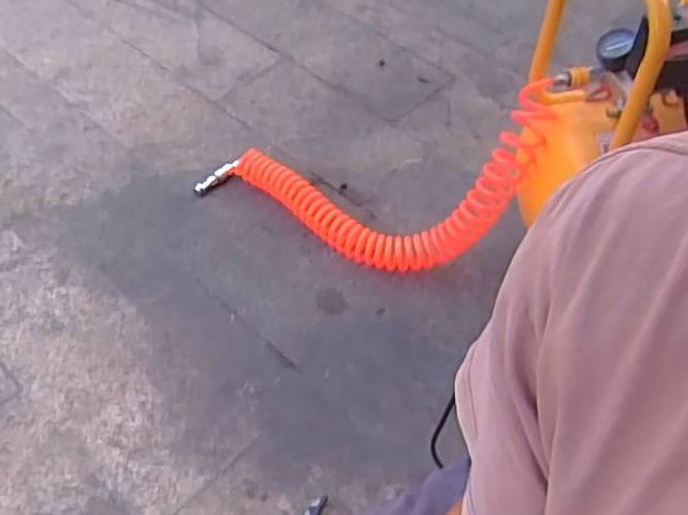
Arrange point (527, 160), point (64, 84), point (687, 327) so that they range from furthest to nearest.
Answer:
point (64, 84)
point (527, 160)
point (687, 327)

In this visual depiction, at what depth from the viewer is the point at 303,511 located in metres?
0.915

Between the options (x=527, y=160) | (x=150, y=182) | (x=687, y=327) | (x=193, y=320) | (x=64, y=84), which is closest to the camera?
(x=687, y=327)

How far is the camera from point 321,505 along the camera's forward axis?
3.005ft

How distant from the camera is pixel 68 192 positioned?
4.091 ft

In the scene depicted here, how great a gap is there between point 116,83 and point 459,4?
0.748 m

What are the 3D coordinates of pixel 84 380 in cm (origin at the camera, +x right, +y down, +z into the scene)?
(-37.2, 17.7, 103.0)

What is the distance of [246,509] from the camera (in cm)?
91.7

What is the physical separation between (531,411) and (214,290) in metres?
0.862

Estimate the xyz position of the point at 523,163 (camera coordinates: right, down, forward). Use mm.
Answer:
(246, -129, 981)

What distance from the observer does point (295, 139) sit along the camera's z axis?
52.21 inches

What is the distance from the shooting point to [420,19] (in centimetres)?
155.5

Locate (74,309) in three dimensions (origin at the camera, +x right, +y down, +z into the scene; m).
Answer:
(-0.412, 0.080, 1.099)

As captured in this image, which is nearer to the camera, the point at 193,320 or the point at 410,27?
the point at 193,320

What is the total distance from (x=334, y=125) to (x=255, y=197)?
221 millimetres

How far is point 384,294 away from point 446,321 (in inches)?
4.26

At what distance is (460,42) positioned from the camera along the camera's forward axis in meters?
1.485

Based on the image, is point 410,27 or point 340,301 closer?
point 340,301

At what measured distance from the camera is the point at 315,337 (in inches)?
41.83

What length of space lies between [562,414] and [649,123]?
67.9 centimetres

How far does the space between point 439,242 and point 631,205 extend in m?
0.835

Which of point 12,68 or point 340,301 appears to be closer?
point 340,301

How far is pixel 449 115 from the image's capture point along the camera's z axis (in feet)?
4.386
